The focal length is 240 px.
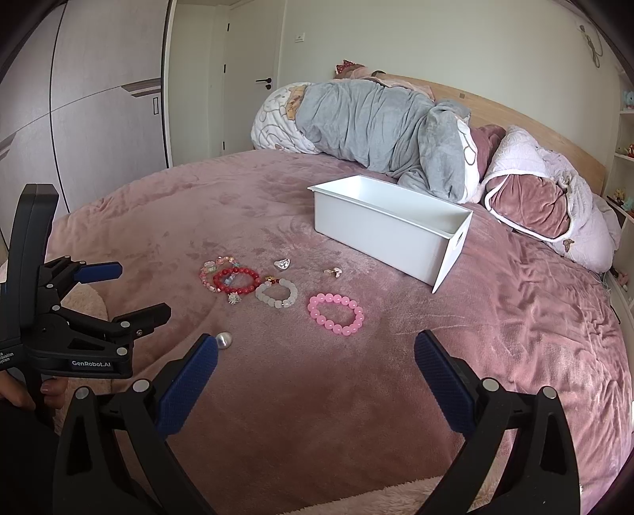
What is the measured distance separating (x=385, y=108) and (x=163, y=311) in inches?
41.40

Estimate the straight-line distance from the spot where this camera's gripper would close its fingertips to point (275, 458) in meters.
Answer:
0.16

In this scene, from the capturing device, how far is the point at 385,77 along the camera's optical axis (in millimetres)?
1152

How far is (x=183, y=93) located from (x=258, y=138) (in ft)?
5.56

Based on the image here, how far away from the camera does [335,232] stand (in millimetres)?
484

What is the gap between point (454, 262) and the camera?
0.42 metres

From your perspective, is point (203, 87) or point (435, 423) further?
point (203, 87)

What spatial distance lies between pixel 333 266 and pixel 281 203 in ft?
1.05

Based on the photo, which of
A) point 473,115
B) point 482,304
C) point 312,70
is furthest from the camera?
point 312,70

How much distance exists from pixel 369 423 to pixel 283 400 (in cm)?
9.2

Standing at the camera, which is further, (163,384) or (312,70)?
(312,70)

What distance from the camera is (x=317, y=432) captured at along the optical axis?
0.20m

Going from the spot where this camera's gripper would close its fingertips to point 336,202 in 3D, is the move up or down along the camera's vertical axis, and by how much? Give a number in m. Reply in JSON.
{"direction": "up", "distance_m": 0.150}

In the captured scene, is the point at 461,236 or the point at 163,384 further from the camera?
the point at 461,236

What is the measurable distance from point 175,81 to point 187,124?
0.54m

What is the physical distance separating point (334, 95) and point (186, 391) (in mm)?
1171

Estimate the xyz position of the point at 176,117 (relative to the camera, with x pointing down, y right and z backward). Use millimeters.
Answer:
(-1503, -1436, -1867)

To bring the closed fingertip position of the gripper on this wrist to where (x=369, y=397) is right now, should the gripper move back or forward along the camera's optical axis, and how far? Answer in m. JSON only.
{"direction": "forward", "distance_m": 0.096}

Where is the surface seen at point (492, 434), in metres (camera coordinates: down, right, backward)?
(0.046, 0.048, -0.040)

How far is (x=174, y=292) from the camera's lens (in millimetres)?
340

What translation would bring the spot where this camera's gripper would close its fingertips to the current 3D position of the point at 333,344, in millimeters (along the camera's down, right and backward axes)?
(62, 19, -156)

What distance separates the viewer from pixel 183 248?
430 mm

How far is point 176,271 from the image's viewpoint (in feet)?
1.24

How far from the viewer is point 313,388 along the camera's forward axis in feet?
0.78

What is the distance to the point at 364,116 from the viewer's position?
2.907 ft

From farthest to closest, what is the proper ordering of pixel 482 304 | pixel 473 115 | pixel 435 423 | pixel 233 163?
pixel 473 115
pixel 233 163
pixel 482 304
pixel 435 423

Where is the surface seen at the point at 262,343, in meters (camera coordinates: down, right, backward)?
(0.096, -0.065, -0.277)
